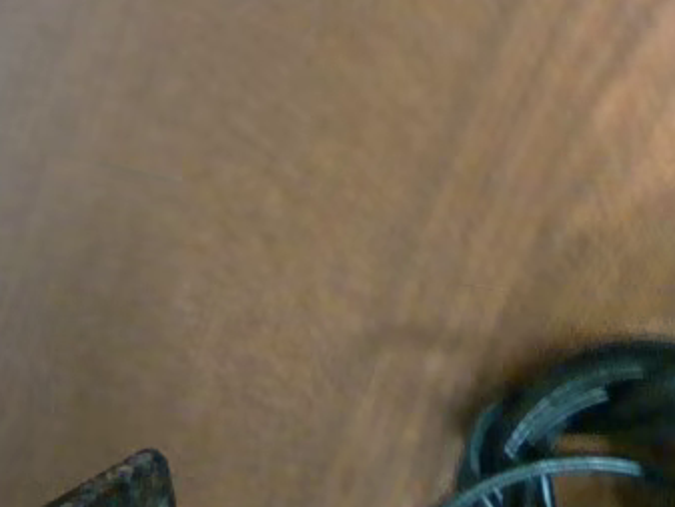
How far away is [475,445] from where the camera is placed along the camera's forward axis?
19.3 centimetres

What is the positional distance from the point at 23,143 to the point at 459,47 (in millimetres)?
186

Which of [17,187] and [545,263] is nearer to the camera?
[545,263]

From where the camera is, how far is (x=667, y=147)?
0.178 m

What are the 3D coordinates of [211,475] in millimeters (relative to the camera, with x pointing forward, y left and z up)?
(262, 48, -87)

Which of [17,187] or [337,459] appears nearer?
[337,459]

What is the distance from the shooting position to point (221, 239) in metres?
0.249

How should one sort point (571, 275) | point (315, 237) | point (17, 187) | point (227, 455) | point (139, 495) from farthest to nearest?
point (17, 187) → point (227, 455) → point (315, 237) → point (571, 275) → point (139, 495)

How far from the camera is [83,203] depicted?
27.6 centimetres

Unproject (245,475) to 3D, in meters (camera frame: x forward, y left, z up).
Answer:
(0.255, 0.034, -0.085)

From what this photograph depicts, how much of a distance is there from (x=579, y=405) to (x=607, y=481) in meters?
0.036

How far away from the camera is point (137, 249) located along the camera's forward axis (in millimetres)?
267

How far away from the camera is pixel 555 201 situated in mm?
194

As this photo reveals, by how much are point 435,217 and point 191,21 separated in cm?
11.6

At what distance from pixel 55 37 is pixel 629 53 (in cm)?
21.7

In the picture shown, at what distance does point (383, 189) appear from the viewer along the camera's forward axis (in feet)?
0.718

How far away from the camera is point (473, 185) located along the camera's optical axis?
205 millimetres

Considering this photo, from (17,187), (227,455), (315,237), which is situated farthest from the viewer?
(17,187)

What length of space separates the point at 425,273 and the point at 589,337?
57 mm

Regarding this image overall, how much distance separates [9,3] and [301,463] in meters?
0.216

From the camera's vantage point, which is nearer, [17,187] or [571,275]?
[571,275]

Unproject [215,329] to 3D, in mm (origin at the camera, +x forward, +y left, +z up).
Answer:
(254, 44, -29)

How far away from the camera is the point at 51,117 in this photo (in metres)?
0.279
